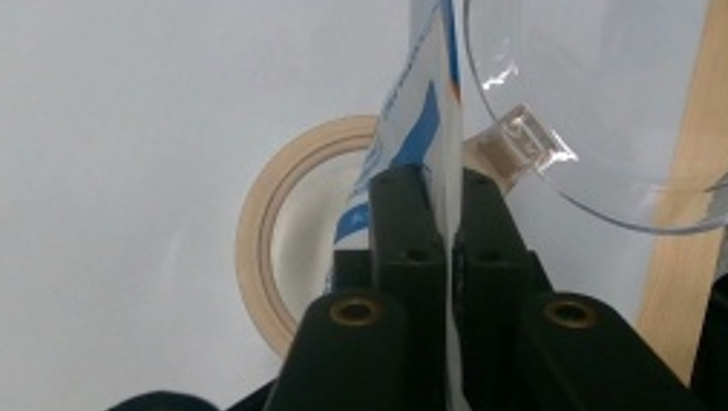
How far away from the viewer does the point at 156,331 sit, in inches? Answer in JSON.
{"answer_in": 10.1}
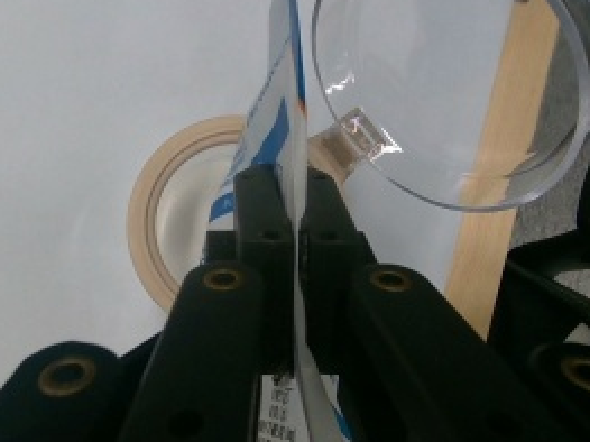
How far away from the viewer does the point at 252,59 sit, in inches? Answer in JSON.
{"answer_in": 10.8}
